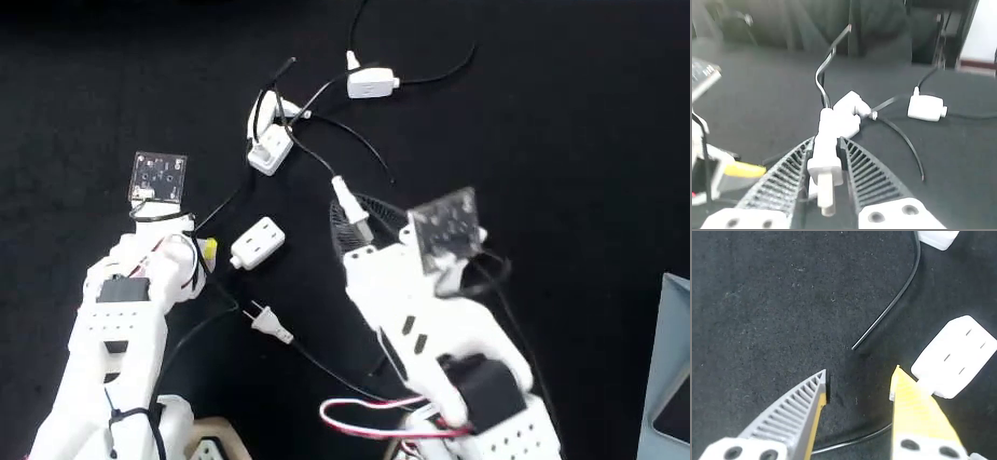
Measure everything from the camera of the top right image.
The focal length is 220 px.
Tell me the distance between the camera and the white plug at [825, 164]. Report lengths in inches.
4.3 inches
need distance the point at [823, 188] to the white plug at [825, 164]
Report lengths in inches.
0.5 inches
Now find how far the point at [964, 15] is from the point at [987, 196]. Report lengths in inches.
52.2 inches
